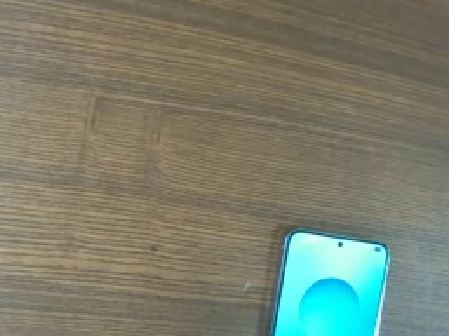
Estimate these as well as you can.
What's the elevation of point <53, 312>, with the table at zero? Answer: 0.000 m
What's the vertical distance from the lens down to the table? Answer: 0.316 m
